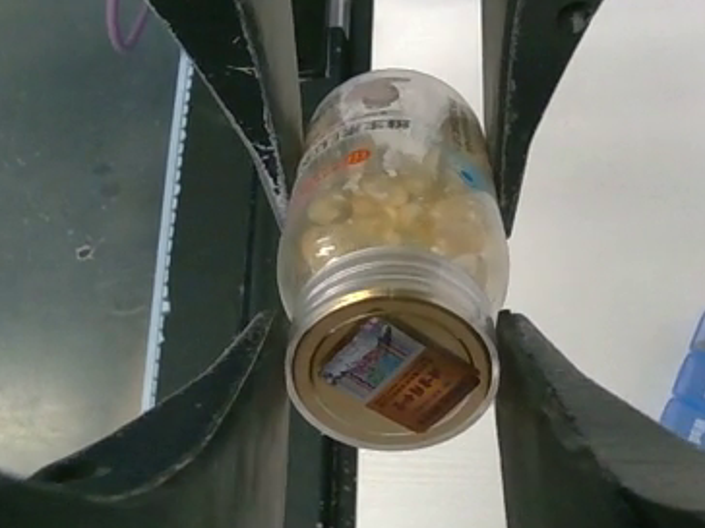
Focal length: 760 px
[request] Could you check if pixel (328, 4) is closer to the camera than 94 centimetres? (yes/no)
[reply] Yes.
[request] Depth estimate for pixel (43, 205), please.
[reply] Estimated at 58.2 centimetres.
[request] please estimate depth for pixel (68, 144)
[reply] Estimated at 59.3 centimetres.
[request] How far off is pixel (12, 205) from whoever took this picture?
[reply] Roughly 58.9 centimetres from the viewpoint.
